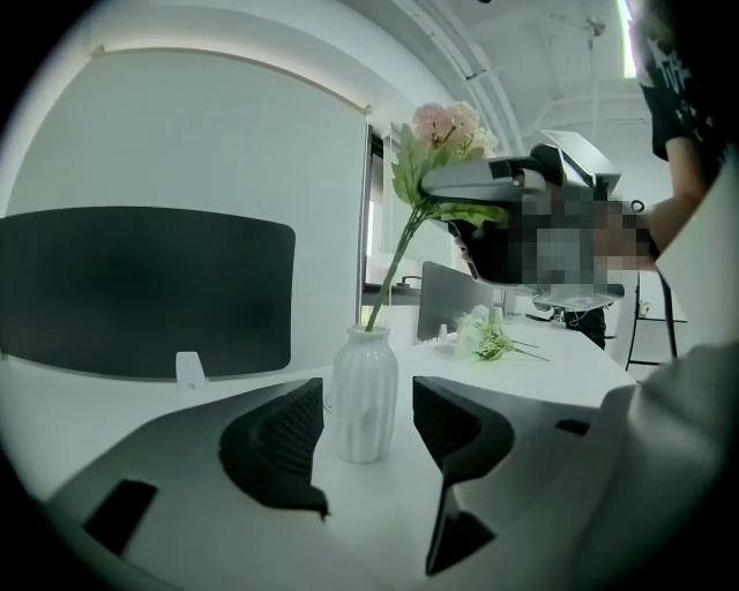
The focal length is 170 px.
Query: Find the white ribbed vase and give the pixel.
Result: (365, 375)
